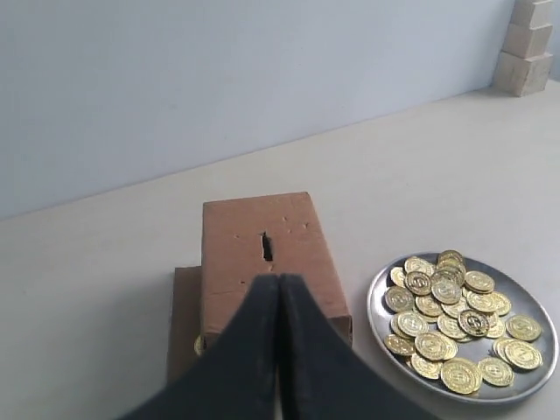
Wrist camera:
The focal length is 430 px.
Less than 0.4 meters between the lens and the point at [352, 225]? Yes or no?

No.

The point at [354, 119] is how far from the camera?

Approximately 0.900 meters.

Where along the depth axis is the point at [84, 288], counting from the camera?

Approximately 0.575 meters.

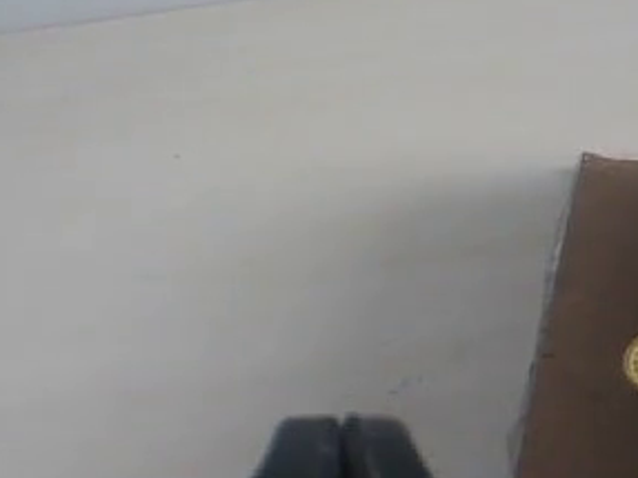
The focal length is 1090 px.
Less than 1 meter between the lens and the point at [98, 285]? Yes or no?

Yes.

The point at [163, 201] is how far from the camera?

Approximately 0.514 meters.

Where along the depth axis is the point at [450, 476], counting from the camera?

Approximately 0.353 meters.

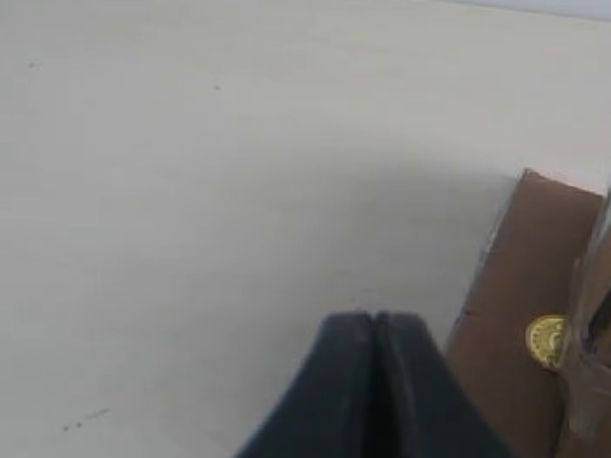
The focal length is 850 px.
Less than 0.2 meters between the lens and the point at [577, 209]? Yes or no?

No.

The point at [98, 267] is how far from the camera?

Approximately 0.408 meters.

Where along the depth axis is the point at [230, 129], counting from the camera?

Approximately 0.504 meters.

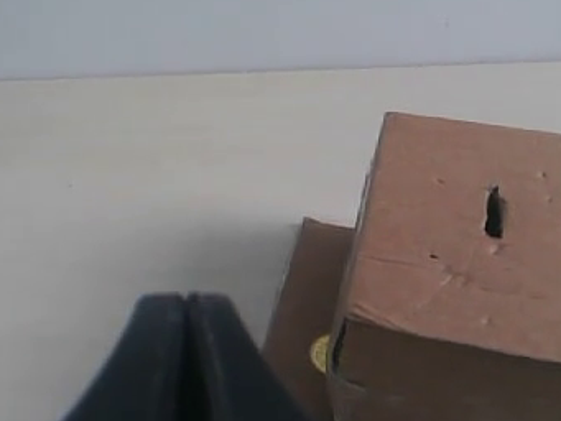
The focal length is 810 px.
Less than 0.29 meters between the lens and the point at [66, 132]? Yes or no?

No.

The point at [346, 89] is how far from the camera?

Approximately 0.785 meters.

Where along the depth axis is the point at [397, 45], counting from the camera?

Approximately 0.809 meters.

